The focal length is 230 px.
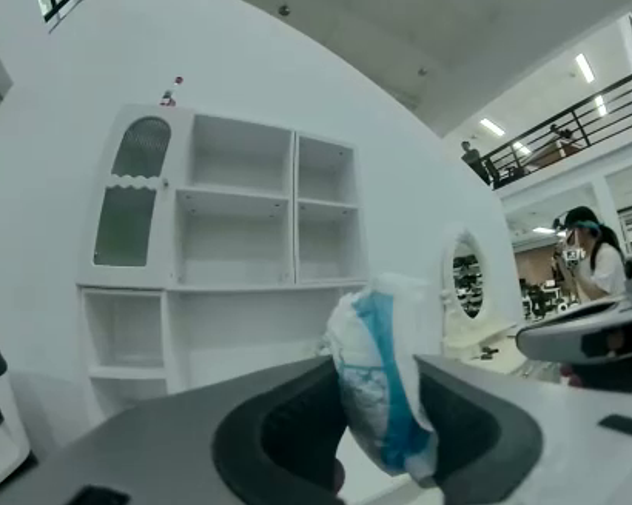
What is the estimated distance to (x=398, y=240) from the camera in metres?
1.276

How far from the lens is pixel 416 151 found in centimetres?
152.4

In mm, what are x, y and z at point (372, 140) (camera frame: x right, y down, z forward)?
(345, -734, 1376)

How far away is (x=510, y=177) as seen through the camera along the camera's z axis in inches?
123.55

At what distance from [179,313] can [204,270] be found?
0.198 m

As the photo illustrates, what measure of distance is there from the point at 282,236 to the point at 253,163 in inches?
16.73

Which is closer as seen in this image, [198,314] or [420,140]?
[198,314]

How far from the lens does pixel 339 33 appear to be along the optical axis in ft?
10.902

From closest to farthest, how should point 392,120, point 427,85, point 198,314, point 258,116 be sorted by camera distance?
point 198,314 → point 258,116 → point 392,120 → point 427,85

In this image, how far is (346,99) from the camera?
138.5 centimetres

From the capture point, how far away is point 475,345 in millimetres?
1133

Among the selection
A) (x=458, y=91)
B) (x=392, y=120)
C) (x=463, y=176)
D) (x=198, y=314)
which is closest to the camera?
(x=198, y=314)

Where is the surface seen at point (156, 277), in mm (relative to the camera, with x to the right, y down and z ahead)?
(-484, 79, 666)

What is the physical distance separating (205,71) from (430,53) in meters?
4.760

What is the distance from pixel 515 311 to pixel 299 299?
189.9cm

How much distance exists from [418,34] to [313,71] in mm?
3873

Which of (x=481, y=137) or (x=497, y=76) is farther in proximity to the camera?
(x=481, y=137)

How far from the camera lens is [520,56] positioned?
7.564ft

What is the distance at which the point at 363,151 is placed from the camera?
132.3 cm

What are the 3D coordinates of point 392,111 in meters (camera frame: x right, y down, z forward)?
(0.551, -1.105, 1.541)

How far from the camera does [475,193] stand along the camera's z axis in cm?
170.7

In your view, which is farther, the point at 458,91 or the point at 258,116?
the point at 458,91

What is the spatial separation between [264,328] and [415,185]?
4.154ft
